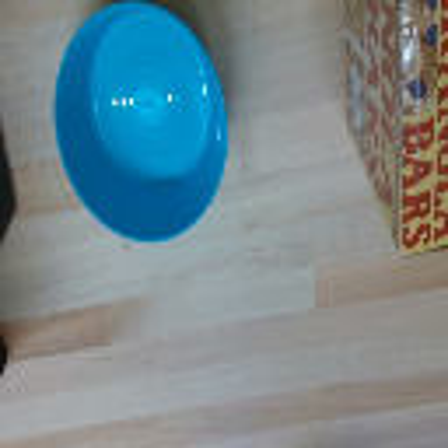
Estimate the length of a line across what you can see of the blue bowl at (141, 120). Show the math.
Real span: about 12.4 cm
Edge pixels: (57, 122), (225, 122)
Apparent span = 225 - 57 = 168 px
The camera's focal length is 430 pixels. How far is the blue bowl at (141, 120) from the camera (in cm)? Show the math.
Depth = focal length * real span / apparent span = 430 * 12.4 / 168 = 31.7 cm
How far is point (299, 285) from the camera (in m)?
0.393
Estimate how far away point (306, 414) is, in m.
0.452
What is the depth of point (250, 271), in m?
0.388
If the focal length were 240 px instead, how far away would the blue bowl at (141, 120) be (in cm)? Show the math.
Depth = focal length * real span / apparent span = 240 * 12.4 / 168 = 17.7 cm
